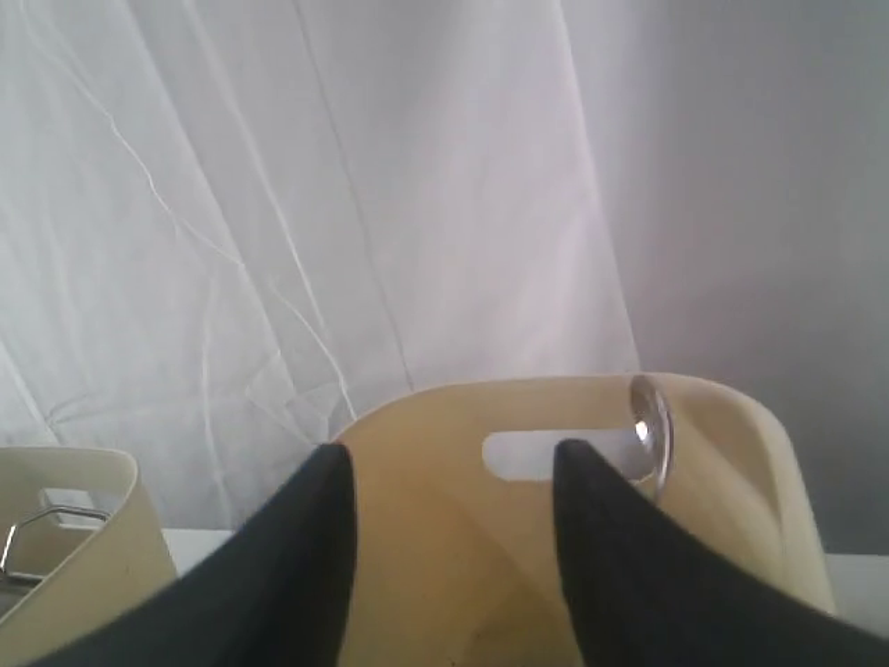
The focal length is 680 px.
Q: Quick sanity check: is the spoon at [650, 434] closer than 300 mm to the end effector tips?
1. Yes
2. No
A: 1
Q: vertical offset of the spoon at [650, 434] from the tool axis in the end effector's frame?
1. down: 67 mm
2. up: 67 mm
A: 1
